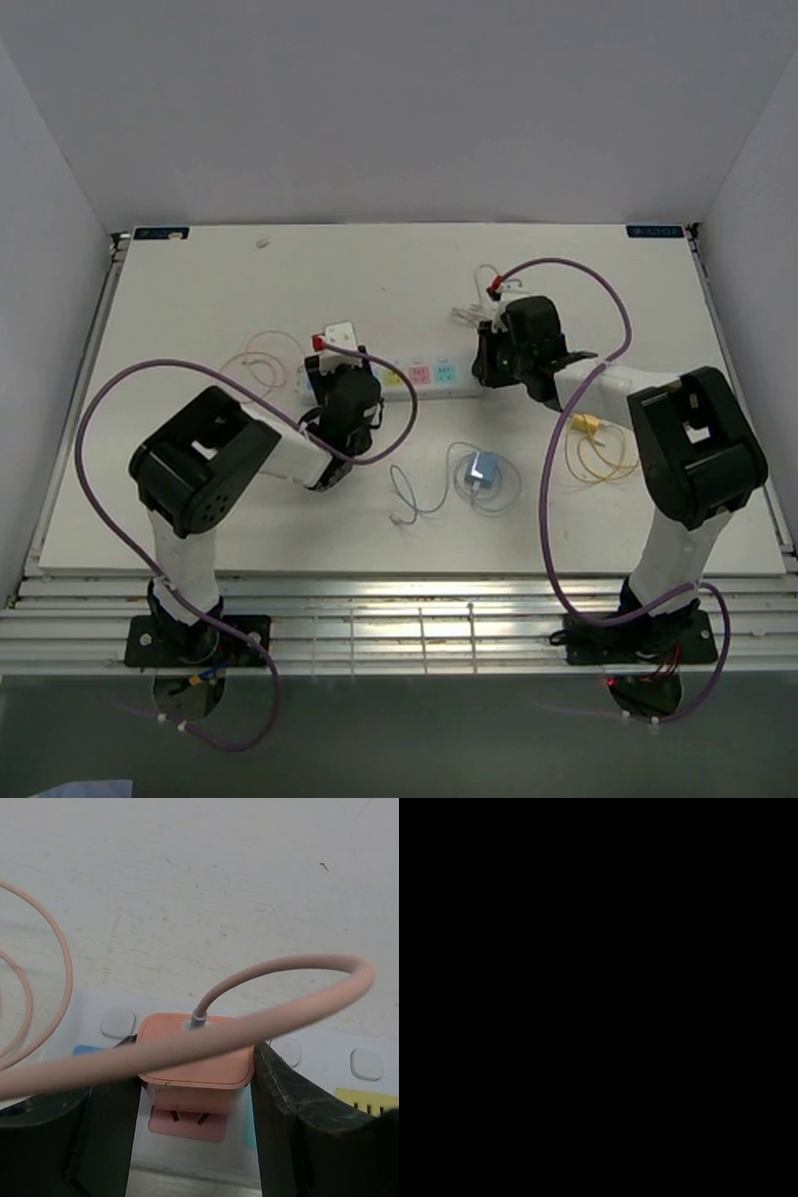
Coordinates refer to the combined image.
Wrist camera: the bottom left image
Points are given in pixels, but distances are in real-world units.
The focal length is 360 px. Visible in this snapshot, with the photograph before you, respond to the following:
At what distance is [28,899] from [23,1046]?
0.342ft

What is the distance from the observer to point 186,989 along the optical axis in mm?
216

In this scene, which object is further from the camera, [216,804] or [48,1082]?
[216,804]

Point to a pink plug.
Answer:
(197, 1060)

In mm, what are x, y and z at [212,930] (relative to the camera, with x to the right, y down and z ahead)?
(9, -43, 238)

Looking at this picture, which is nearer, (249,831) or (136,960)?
(136,960)

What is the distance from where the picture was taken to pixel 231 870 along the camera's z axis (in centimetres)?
26.6

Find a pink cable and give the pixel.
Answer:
(291, 1009)

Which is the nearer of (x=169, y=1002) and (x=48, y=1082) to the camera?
(x=48, y=1082)

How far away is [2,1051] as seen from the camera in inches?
7.56

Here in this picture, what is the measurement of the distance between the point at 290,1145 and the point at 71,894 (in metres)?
0.227

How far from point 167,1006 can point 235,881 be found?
111 millimetres

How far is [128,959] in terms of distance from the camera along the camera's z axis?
224mm

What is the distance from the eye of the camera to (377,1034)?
0.682 feet

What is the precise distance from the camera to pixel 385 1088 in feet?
0.633

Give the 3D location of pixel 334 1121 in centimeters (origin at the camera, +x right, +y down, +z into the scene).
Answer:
(2.5, 2.3, 6.5)

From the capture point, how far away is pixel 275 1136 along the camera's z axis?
0.290ft

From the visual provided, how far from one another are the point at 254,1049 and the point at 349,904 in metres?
0.175

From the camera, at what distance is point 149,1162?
6.55 inches
